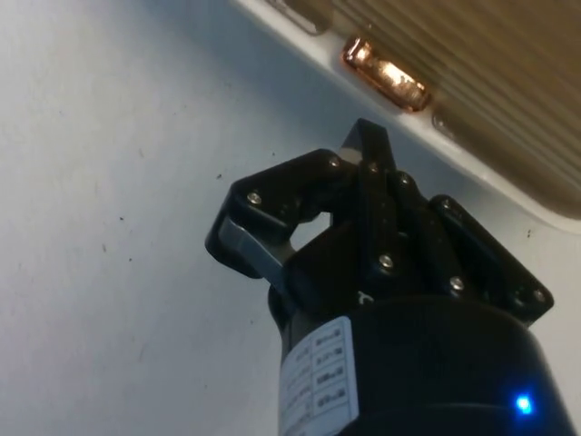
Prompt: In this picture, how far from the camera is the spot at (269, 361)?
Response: The depth is 16 in.

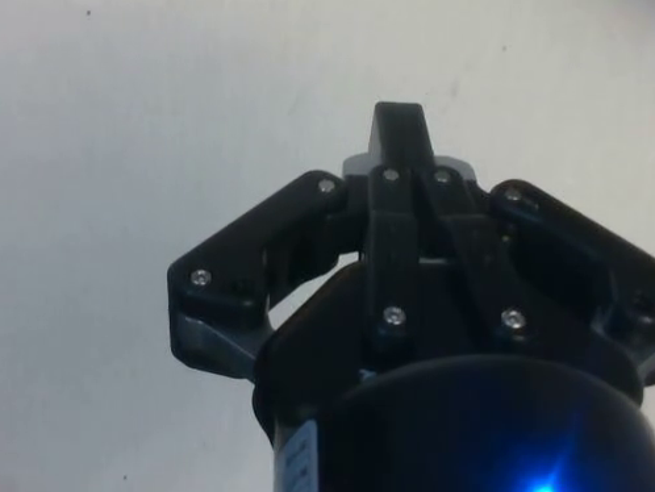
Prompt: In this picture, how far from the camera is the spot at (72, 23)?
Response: The depth is 19 in.

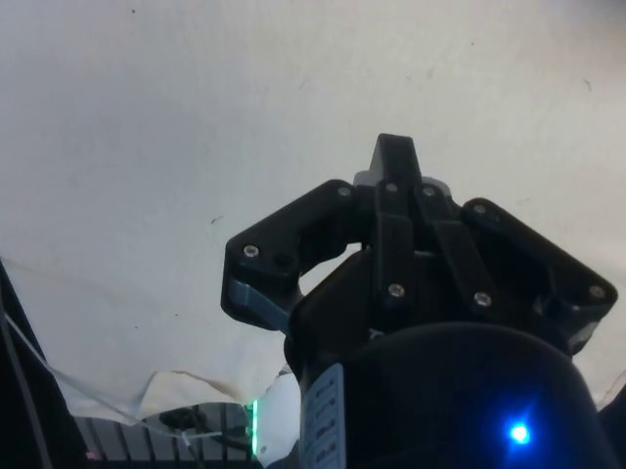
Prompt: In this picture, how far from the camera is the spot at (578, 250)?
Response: The depth is 25 in.

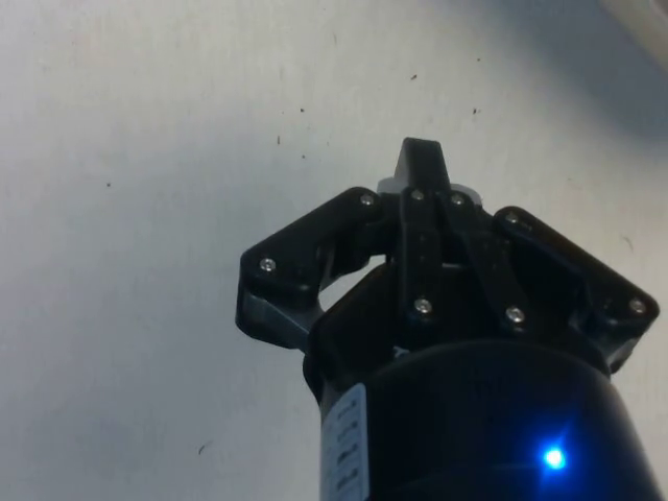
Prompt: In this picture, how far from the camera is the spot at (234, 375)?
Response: The depth is 19 in.

